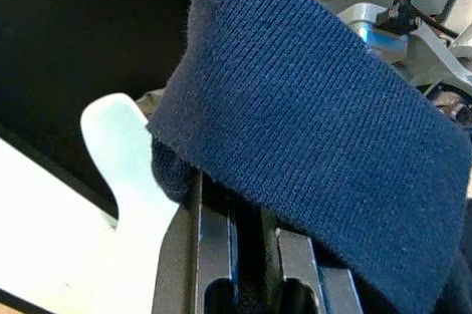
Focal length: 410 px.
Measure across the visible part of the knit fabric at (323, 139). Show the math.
Physical size ≈ 6.7 cm
Edge pixels: (181, 61), (462, 216)
Apparent size = √((462 - 181)² + (216 - 61)²) = 321 px
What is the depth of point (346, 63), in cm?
7.6
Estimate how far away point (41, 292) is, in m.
1.102
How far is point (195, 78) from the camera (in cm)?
8.0
